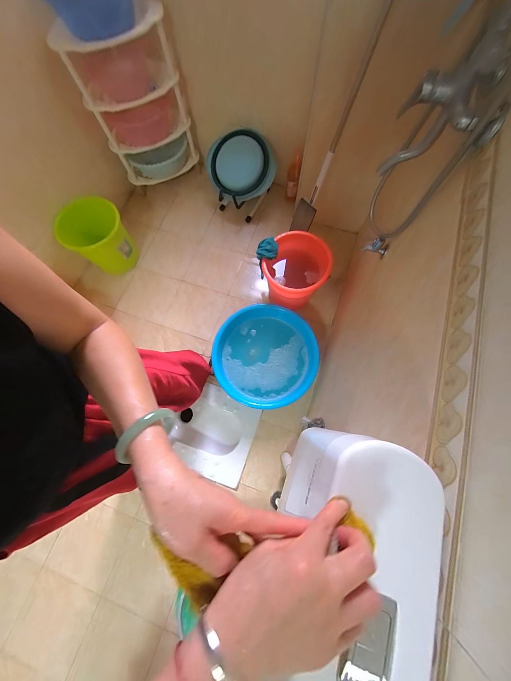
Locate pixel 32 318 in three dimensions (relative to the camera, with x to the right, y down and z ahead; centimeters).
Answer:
(-20.1, -2.0, 21.1)

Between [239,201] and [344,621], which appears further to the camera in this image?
[239,201]

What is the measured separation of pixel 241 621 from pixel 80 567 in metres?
1.42

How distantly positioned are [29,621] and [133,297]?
1512mm

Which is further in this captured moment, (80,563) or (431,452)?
(80,563)

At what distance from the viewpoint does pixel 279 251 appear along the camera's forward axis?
125.3 centimetres

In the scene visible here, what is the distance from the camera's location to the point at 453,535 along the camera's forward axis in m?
0.24

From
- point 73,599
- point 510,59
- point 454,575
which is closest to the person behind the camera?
point 454,575

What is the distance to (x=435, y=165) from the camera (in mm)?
698

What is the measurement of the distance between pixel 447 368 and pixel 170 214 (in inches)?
69.26

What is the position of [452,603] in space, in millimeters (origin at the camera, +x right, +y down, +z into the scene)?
(189, 252, 224)

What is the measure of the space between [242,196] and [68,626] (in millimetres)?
2149

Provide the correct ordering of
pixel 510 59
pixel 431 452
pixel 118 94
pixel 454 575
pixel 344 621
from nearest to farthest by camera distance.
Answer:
pixel 344 621 → pixel 454 575 → pixel 431 452 → pixel 510 59 → pixel 118 94

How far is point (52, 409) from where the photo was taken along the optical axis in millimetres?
303

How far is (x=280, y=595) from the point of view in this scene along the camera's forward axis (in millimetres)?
170

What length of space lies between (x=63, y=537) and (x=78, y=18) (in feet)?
7.00

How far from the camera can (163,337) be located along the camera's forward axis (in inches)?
51.03

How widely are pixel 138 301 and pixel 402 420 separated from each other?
4.561 feet

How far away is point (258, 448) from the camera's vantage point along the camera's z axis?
45.40 inches

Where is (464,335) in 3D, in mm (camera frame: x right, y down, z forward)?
(285, -6, 319)

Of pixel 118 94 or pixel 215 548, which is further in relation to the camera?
pixel 118 94

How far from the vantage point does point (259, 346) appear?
1188mm

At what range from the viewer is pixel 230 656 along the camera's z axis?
16.1cm
